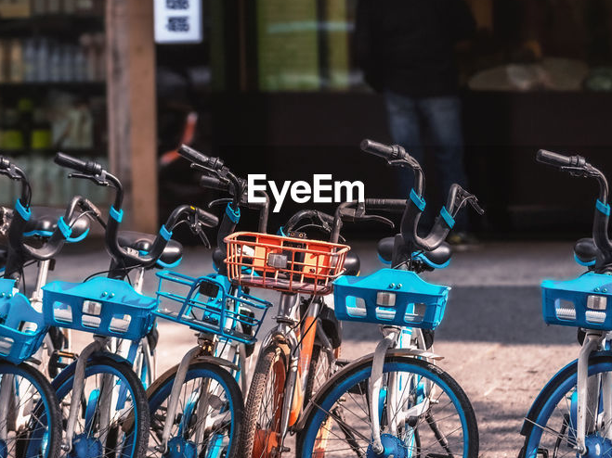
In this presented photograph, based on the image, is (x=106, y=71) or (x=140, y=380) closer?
(x=140, y=380)

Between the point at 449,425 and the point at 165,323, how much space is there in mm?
8050

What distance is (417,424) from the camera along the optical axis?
10604 millimetres

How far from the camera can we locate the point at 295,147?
23.1 m

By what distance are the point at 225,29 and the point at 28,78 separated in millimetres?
1939

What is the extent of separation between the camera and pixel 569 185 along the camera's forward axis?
22.8m

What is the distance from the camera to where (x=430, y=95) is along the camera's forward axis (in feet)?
72.6

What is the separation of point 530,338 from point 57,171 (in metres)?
7.92

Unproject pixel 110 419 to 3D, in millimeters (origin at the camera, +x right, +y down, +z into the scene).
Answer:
(-659, 645, 10705)

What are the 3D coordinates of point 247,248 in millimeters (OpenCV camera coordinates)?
(-194, 66, 10465)

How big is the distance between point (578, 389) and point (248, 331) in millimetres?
1332

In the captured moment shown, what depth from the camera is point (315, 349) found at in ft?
37.2

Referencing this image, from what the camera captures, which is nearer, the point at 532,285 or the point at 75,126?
the point at 532,285

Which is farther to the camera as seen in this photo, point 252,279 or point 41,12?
point 41,12

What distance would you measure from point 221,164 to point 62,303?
1.03m

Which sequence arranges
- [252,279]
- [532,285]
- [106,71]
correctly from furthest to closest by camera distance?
[106,71]
[532,285]
[252,279]

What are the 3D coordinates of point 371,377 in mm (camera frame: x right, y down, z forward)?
(214, 490, 10380)

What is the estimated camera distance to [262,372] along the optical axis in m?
10.4

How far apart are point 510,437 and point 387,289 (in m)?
2.91

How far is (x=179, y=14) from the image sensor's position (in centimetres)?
2231

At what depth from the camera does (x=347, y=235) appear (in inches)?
944

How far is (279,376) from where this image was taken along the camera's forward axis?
1074cm

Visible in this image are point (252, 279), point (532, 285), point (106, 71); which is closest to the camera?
point (252, 279)
